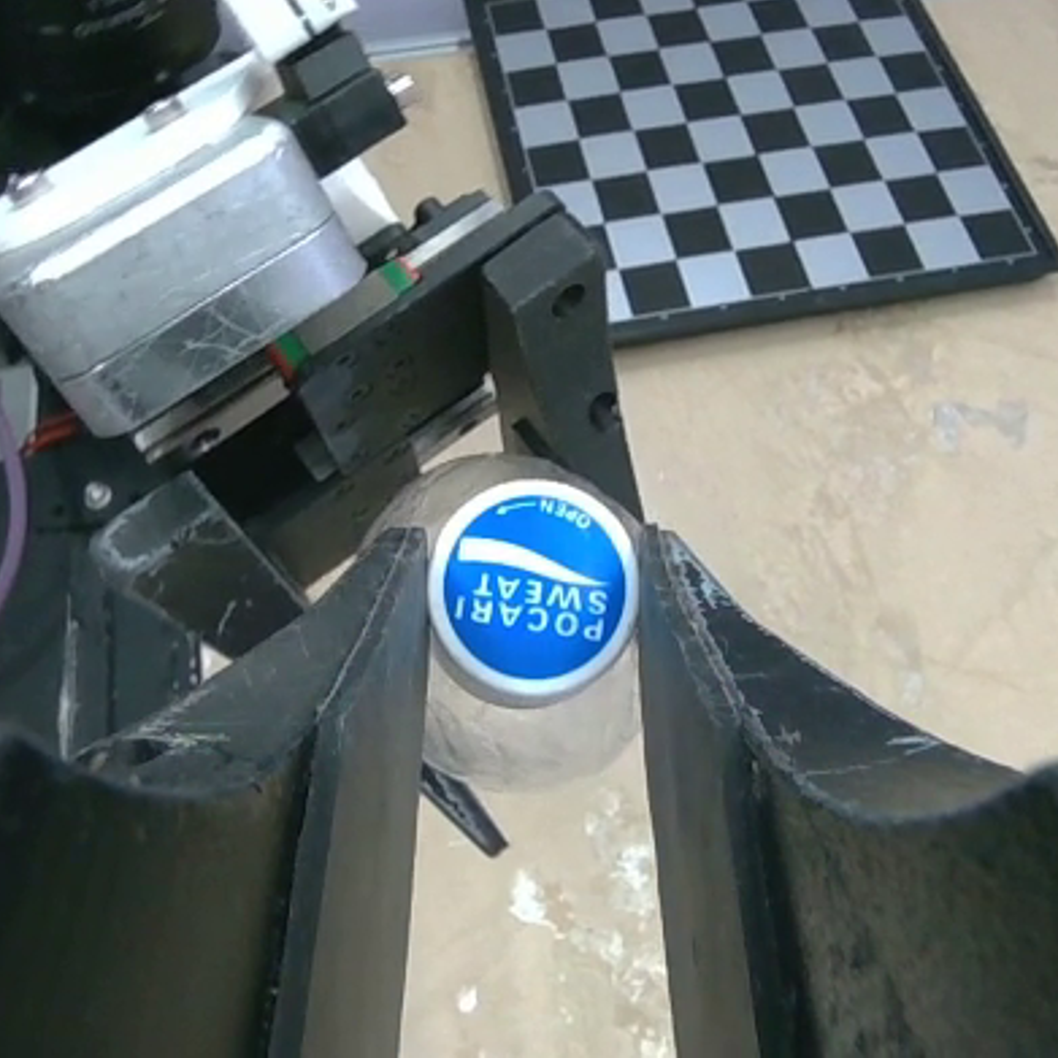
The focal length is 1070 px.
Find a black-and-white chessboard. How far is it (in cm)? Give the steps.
Location: (769, 136)
Opposite edges: (506, 174), (974, 100)
Size in the image = sqrt((974 - 506)**2 + (174 - 100)**2) = 474 px
True size ~ 31.3 cm
Depth = focal length * true size / size in the image = 1070 * 31.3 / 474 = 70.7 cm
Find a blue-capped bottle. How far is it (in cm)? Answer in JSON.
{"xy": [534, 556], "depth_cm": 13.2}
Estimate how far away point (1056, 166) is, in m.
0.696
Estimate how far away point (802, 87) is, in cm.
70.0
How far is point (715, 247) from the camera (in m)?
0.632
